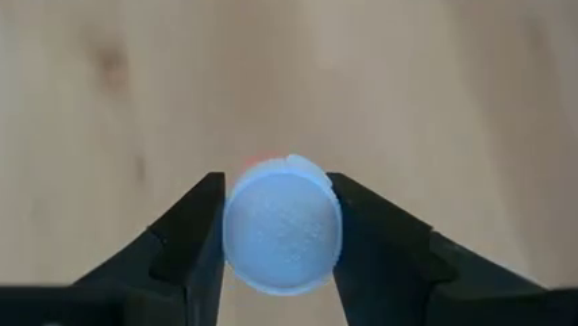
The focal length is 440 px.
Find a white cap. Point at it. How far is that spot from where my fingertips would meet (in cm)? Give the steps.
Where the fingertips would meet: pixel (274, 188), depth: about 10.9 cm
White cap: pixel (281, 213), depth: about 8.4 cm
Forward = object depth - fingertip depth = 8.4 - 10.9 = -2.5 cm
Right of the fingertips: about -0.1 cm
Down from the fingertips: about 0.1 cm
Distance = sqrt(forward^2 + right^2 + down^2) = sqrt((-2.5)^2 + (-0.1)^2 + 0.1^2) = 2.5 cm
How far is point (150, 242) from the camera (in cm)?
6.8
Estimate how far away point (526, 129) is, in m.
0.277
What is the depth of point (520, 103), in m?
0.280
